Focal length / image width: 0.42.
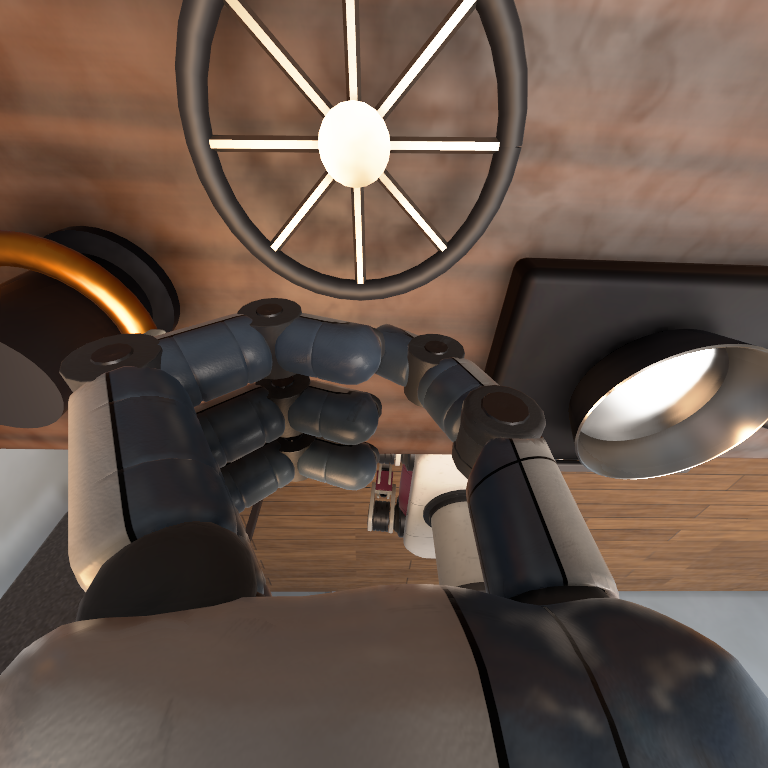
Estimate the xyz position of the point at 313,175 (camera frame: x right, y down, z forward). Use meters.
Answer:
(-0.052, -0.154, 0.253)

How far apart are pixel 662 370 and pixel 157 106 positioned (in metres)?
0.451

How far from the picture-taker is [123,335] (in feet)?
0.246

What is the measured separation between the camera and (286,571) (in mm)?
2397

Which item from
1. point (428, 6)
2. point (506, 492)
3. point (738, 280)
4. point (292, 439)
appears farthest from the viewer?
point (738, 280)

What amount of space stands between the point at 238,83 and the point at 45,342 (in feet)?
0.662

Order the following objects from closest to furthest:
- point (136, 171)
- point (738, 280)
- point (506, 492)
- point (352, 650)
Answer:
point (352, 650) → point (506, 492) → point (136, 171) → point (738, 280)

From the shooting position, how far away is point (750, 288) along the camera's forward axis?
272mm

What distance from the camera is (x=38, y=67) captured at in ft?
0.702

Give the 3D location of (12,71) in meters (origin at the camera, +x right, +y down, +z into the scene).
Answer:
(-0.233, -0.196, 0.215)

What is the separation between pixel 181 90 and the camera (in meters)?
0.179

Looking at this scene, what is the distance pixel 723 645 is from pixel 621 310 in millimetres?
3684

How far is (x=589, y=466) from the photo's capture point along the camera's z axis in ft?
1.122

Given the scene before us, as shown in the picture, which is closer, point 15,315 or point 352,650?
point 352,650

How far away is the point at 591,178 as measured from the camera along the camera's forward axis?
25.7 centimetres

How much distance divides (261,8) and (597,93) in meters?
0.215

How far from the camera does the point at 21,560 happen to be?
100.1 cm

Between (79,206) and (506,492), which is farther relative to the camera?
(79,206)

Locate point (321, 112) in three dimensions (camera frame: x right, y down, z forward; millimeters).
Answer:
(-34, -149, 188)

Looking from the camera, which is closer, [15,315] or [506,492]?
[506,492]

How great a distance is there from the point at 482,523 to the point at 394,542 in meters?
2.293

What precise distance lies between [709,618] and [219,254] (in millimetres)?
3955

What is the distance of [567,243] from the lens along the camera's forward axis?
0.287 meters
